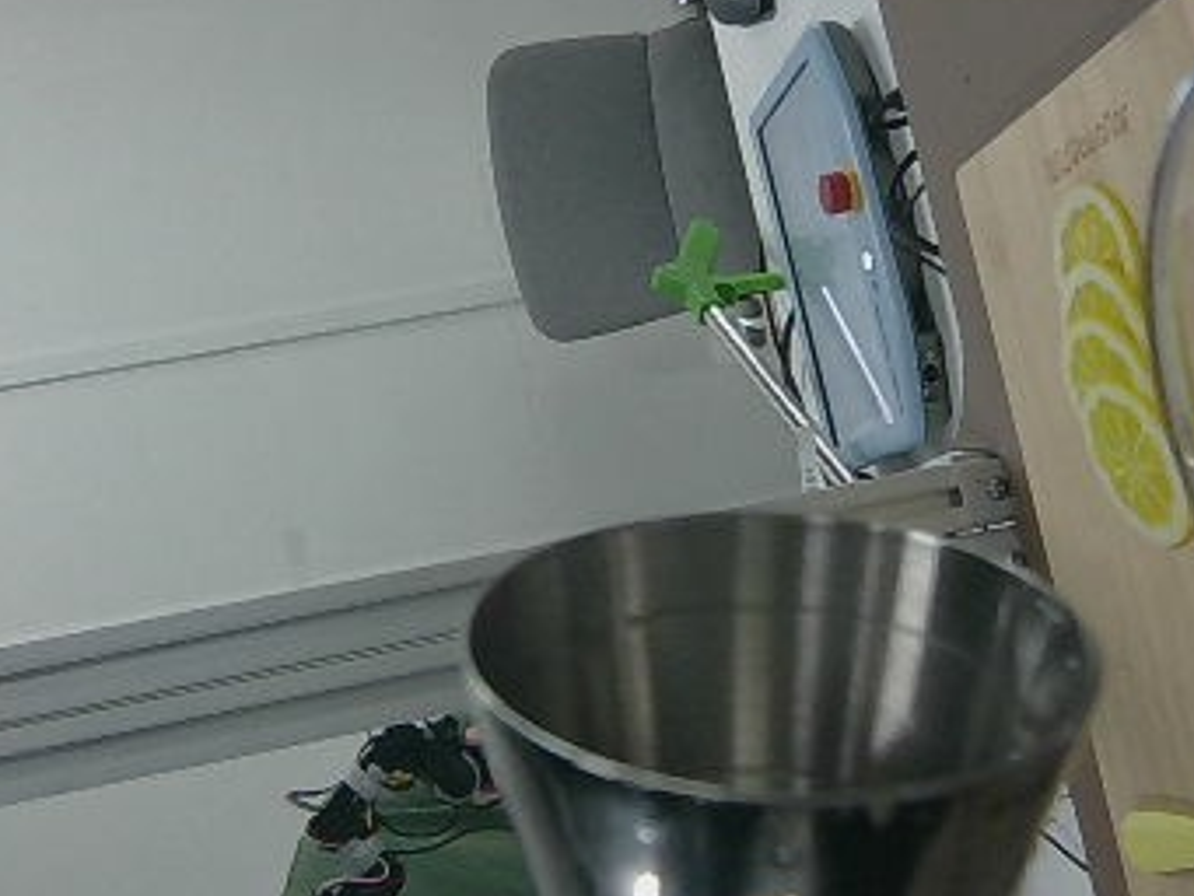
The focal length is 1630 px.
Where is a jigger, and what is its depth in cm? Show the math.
Position in the image: (779, 890)
Endpoints: (523, 846), (1031, 846)
Size in pixels = 1031 − 523 = 508 px
Physical size ≈ 5.5 cm
Distance = focal length × physical size ÷ size in pixels = 1630 × 5.5 ÷ 508 = 17.6 cm
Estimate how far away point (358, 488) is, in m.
2.58
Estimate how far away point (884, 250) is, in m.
1.04
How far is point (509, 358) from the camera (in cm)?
265.7
